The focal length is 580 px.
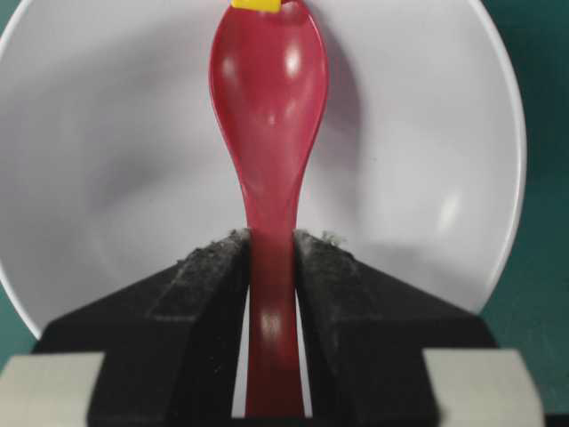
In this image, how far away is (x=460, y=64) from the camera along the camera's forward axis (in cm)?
15.9

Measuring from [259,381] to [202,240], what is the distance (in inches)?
3.03

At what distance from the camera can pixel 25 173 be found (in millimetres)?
180

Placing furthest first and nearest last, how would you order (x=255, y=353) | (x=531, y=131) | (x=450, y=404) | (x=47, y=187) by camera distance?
(x=531, y=131) → (x=47, y=187) → (x=255, y=353) → (x=450, y=404)

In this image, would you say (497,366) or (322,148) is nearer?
(497,366)

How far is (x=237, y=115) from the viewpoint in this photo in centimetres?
17.6

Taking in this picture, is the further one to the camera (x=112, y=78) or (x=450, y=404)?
(x=112, y=78)

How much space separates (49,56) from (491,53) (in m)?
0.128

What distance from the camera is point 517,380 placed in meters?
0.074

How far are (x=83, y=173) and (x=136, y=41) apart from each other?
0.048m

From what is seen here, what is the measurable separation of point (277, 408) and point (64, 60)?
123mm

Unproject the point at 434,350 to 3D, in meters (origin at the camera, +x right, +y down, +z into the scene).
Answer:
(0.021, 0.018, 0.080)

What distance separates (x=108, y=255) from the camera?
0.200 metres

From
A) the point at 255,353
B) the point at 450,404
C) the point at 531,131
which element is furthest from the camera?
the point at 531,131

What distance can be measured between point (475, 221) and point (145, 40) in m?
0.120

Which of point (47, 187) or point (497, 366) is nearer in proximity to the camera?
point (497, 366)

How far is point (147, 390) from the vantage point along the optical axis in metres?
0.073

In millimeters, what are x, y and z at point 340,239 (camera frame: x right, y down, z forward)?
(22, 7, 210)

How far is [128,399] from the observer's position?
0.234 ft

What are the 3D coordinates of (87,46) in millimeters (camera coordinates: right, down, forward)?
(-61, -56, 183)

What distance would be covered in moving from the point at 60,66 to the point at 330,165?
0.097 meters

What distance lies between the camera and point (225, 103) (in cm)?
17.6

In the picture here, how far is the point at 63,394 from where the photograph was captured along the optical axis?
7.2 centimetres
